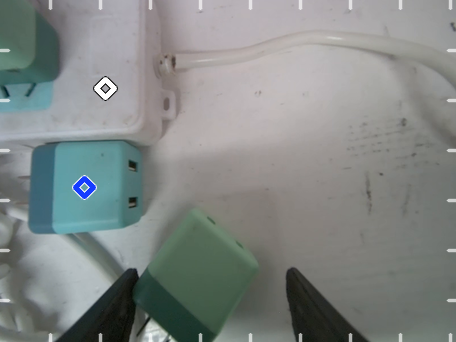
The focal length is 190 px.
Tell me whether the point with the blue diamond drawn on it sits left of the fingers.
Yes.
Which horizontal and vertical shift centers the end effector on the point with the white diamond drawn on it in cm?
Left by 4.9 cm, up by 7.8 cm.
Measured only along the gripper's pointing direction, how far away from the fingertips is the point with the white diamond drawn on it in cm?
3.5 cm.
